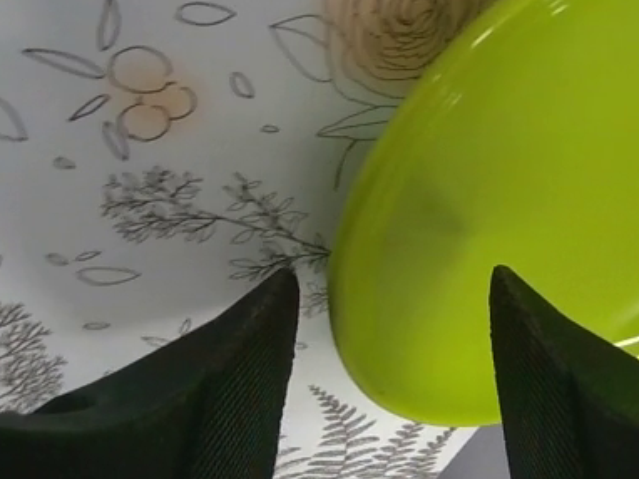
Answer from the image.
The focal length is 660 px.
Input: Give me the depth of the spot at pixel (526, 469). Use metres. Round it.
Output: Around 0.10 metres
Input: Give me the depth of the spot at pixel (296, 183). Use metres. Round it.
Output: Around 0.14 metres
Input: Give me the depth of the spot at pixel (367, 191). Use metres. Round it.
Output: Around 0.12 metres
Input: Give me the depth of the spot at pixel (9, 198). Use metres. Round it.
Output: Around 0.12 metres
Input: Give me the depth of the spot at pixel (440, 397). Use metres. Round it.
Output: Around 0.18 metres
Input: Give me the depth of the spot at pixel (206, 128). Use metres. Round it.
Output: Around 0.12 metres
